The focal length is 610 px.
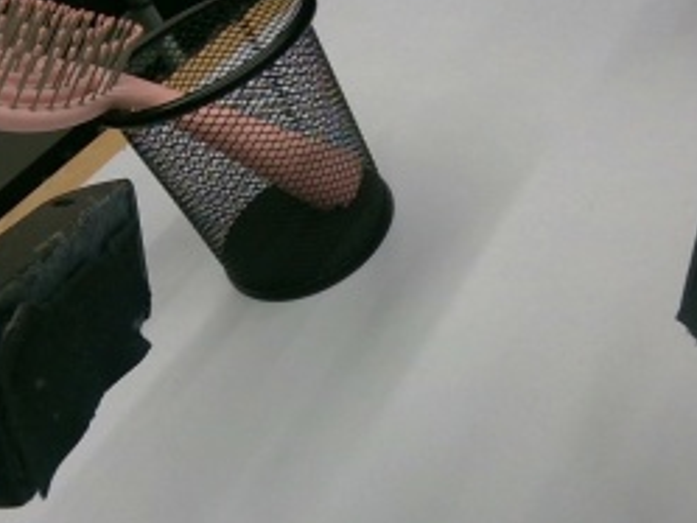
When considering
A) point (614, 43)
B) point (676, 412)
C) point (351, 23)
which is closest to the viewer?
point (676, 412)

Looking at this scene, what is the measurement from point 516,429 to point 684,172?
12.0 centimetres

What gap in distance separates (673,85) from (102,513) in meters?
0.285

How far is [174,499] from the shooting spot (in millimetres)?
212

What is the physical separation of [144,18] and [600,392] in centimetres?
180.6

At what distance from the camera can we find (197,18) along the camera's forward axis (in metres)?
0.248

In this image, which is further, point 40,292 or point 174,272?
point 174,272

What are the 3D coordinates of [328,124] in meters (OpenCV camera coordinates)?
(-0.007, -0.051, 0.223)

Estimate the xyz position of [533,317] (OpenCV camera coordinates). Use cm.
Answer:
(6.3, 1.9, 20.5)

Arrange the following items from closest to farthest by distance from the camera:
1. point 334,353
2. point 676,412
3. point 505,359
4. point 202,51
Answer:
point 676,412 < point 505,359 < point 334,353 < point 202,51

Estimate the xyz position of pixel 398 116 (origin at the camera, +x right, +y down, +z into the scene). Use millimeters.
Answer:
(27, -78, 322)

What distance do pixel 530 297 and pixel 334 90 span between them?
0.104 m

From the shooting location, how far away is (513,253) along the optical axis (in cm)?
22.8

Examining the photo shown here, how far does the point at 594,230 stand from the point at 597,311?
0.038 meters

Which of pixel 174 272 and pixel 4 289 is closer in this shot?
pixel 4 289

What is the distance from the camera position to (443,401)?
0.197 metres

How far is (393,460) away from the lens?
19.0 centimetres

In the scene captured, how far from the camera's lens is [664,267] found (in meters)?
0.199

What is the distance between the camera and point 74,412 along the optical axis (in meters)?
0.077

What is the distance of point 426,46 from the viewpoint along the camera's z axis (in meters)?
0.363

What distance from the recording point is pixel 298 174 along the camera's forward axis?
0.723ft

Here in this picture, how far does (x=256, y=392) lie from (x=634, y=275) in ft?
0.461

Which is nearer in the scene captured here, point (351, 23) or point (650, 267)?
point (650, 267)
